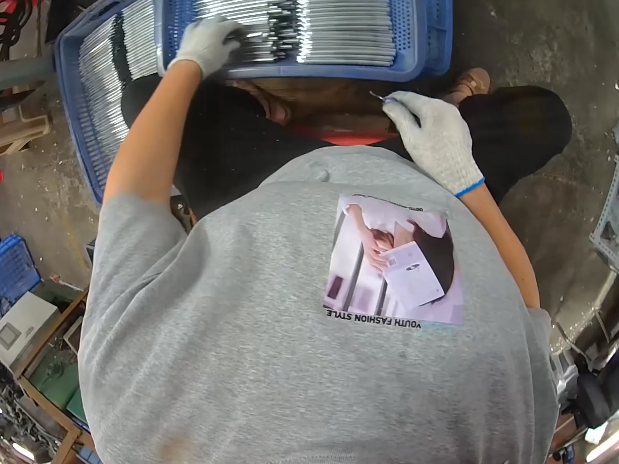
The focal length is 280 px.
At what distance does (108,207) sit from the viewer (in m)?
0.219

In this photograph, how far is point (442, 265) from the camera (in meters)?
0.172

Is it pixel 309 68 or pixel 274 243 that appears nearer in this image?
pixel 274 243

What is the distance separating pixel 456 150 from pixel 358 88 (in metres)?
0.554

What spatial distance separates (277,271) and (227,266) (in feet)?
0.109

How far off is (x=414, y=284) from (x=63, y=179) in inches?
59.01

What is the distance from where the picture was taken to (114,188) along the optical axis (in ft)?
0.772

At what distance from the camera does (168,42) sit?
1.126ft

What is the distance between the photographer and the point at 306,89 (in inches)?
27.33

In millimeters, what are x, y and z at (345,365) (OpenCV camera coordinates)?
(23, 78, 147)

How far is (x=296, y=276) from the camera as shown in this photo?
17.8 cm

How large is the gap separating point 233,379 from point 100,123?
0.866 meters

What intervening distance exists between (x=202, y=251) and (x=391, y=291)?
0.471ft

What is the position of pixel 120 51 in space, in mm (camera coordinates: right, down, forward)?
(-517, -513, 508)

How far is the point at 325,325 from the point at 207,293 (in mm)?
76

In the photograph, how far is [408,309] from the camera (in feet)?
0.543

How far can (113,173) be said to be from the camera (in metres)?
0.239

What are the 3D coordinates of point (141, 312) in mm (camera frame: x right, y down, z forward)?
(-109, 54, 151)

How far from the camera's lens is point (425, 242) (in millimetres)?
183

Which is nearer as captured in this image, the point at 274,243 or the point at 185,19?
the point at 274,243
